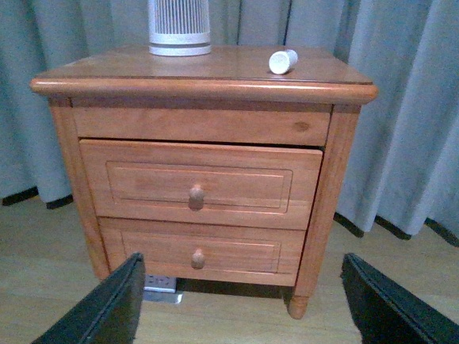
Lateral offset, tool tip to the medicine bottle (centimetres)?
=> To line the gripper up with the medicine bottle, it needs to move 8.5 cm right.
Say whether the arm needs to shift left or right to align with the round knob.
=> To reach the round knob, the hand has to go left.
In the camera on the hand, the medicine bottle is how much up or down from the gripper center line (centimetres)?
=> In the tool frame, the up-or-down offset from the tool line to the medicine bottle is 0.9 cm up.
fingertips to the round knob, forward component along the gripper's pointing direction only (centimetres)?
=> The round knob lies ahead of the gripper tips, along the gripper axis, by 37.3 cm.
